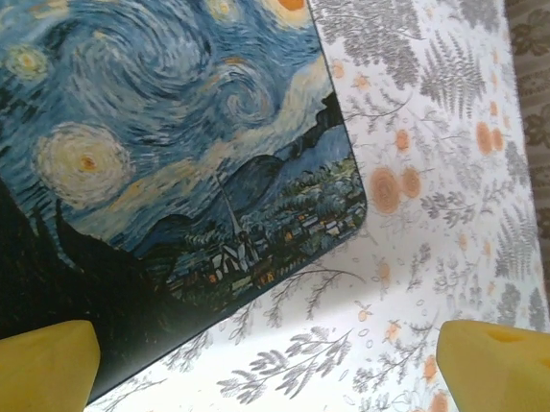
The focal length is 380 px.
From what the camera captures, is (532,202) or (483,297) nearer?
(483,297)

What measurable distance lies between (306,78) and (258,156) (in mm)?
45

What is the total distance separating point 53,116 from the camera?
97 mm

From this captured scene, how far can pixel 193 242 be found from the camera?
119mm

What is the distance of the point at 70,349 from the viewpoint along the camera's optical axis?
0.275 feet

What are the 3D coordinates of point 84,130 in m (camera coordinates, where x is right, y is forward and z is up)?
(-0.052, 0.101, 0.021)

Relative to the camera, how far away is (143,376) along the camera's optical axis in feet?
0.583

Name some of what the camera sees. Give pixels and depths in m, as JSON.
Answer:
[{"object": "starry-night box", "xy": [156, 140], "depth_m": 0.114}]

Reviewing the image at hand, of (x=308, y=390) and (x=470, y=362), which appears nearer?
(x=470, y=362)

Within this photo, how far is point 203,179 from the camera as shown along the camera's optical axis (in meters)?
0.123

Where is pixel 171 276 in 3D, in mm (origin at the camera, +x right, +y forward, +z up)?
(-31, 113, -21)

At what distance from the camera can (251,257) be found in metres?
0.132

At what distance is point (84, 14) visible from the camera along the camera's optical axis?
103 mm

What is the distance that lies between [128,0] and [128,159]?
0.161 feet

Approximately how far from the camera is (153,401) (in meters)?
0.180

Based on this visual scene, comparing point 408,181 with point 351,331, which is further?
point 408,181

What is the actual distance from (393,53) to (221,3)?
250mm

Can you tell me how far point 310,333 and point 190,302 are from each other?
0.485 feet
